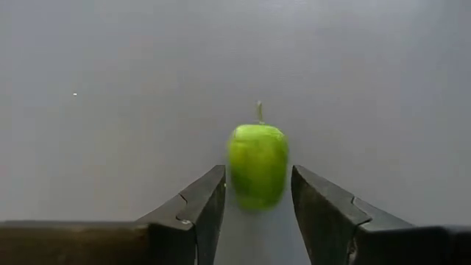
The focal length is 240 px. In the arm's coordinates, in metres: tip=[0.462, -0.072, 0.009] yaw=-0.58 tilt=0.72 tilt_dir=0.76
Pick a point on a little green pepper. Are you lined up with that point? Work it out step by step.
Little green pepper: pixel (257, 163)
Going straight down, the gripper lands at: (259, 176)
Error right in the picture ~ -0.002 m
Error up in the picture ~ 0.006 m
Picture right, in the arm's axes = (cos(yaw), sin(yaw)) = (cos(-0.58), sin(-0.58)) = (0.836, -0.548)
Picture up, in the arm's axes = (-sin(yaw), cos(yaw)) = (0.548, 0.836)
Move = error right * picture right + error up * picture up = -0.002 * (0.836, -0.548) + 0.006 * (0.548, 0.836) = (0.002, 0.006) m
Goal = tip + move = (0.462, -0.072) + (0.002, 0.006) = (0.464, -0.066) m
Length of the move = sqrt(0.002**2 + 0.006**2) = 0.006 m
Lined up (within 0.02 m)? 0.006 < 0.02, so yes
